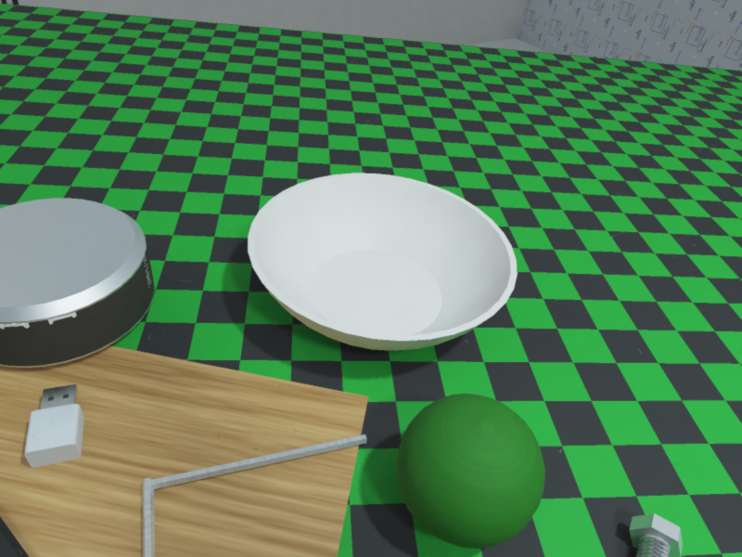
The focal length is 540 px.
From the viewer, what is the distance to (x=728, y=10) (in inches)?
107.37

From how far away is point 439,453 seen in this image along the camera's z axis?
0.171 meters

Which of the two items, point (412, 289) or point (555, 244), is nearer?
point (412, 289)

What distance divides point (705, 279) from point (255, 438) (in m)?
0.286

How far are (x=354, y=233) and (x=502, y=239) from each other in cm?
8.5

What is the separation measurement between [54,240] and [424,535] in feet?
0.653

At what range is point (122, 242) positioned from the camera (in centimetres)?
24.5

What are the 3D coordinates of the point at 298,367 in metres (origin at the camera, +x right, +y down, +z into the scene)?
(-0.033, 0.040, 0.247)

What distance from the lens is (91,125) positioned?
0.394 meters

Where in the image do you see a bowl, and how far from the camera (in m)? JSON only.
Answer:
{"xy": [381, 260], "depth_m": 0.307}

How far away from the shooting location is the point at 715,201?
1.357 feet

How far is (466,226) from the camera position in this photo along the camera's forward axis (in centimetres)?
30.0

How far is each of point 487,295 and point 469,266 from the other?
0.100ft

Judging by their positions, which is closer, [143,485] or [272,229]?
[143,485]

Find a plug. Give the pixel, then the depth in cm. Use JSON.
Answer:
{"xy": [56, 428], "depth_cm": 19.9}

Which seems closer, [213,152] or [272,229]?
[272,229]

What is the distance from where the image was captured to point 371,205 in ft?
1.038

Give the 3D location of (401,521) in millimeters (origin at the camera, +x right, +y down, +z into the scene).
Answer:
(11, 89, 198)

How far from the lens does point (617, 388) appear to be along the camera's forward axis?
0.259 m
